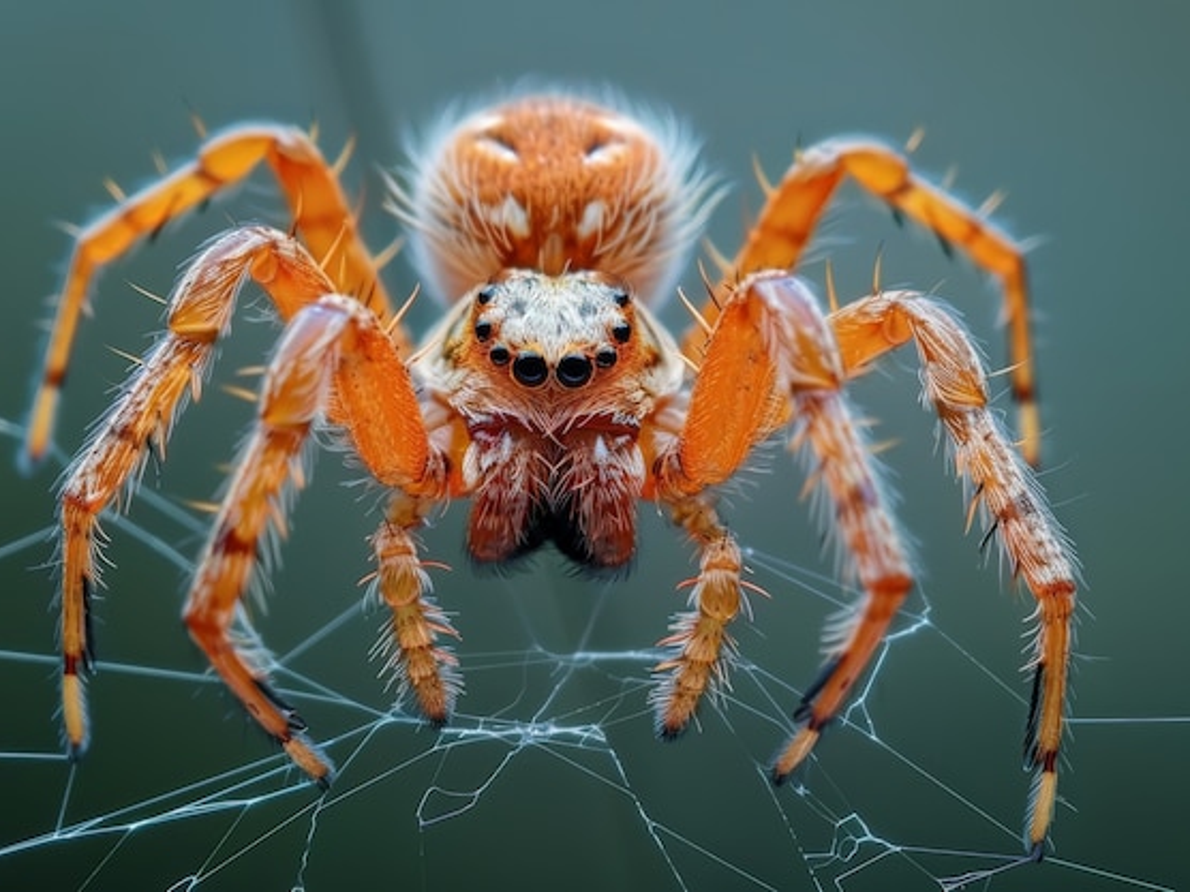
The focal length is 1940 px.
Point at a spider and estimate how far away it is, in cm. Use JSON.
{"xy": [555, 392], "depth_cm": 4.5}
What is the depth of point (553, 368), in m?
0.045
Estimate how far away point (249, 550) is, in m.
0.038
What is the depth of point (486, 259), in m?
0.051
